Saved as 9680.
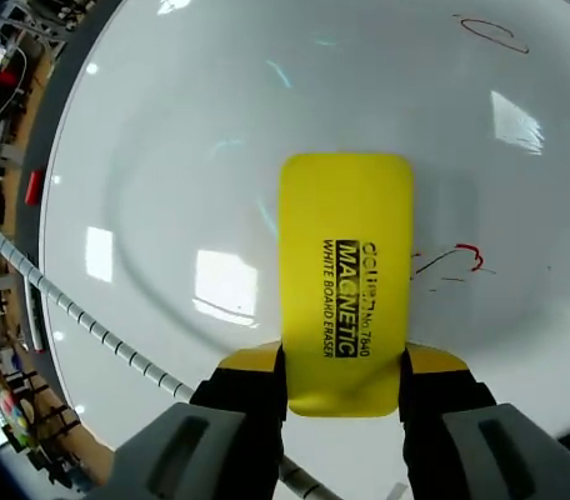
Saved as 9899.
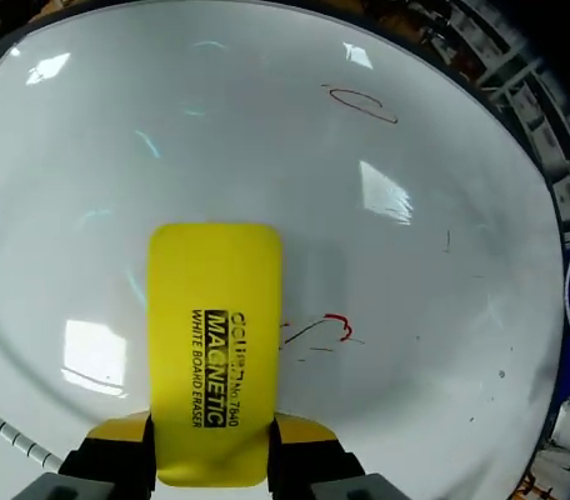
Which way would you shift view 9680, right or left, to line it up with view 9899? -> left
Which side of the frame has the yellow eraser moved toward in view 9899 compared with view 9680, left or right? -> left
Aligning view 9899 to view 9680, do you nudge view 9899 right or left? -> right
